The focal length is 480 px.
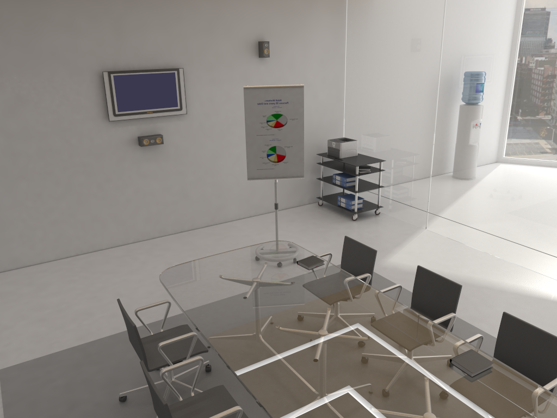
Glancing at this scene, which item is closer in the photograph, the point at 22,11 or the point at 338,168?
the point at 22,11

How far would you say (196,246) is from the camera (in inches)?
252

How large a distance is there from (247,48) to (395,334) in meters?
4.82

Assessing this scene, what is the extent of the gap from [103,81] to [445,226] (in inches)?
187

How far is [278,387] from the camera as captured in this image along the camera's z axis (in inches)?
105

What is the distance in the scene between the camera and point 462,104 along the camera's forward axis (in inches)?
232

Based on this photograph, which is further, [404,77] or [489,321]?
[404,77]

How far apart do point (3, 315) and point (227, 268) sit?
2505mm

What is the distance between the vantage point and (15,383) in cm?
384

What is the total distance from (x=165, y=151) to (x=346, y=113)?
3.05 meters

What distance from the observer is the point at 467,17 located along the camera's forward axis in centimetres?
562

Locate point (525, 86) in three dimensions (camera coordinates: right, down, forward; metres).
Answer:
(2.65, -1.32, 5.19)

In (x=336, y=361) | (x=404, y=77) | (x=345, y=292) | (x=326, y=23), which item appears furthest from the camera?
(x=326, y=23)

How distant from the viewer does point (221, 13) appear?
6.34 m

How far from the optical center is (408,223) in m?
7.04

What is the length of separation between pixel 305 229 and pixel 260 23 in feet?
9.64

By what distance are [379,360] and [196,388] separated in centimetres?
147

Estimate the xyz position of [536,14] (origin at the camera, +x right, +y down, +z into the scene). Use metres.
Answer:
(2.64, -1.99, 4.95)

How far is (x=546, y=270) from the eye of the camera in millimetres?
5379

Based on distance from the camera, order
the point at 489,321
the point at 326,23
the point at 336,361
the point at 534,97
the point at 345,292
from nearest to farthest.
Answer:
the point at 336,361
the point at 345,292
the point at 489,321
the point at 534,97
the point at 326,23

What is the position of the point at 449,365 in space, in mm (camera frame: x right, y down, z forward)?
(995, 913, 2816)

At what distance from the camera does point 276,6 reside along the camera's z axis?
6730mm

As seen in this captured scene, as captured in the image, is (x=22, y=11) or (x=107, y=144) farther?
(x=107, y=144)
